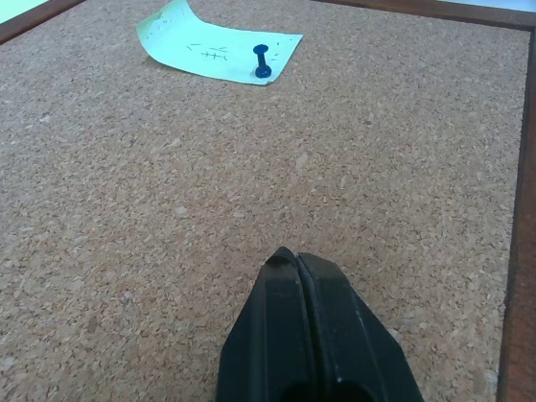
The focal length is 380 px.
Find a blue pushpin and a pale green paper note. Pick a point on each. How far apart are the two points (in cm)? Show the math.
Blue pushpin: at (263, 71), depth: about 17.3 cm
Pale green paper note: at (182, 42), depth: about 19.8 cm
Gap across the image: about 5.0 cm
Depth gap = 19.8 - 17.3 = 2.5 cm
Total distance = sqrt(gap across the image^2 + depth gap^2) = sqrt(5.0^2 + 2.5^2) = 5.6 cm
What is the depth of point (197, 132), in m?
0.149
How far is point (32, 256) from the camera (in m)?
0.113
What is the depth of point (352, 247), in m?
0.112
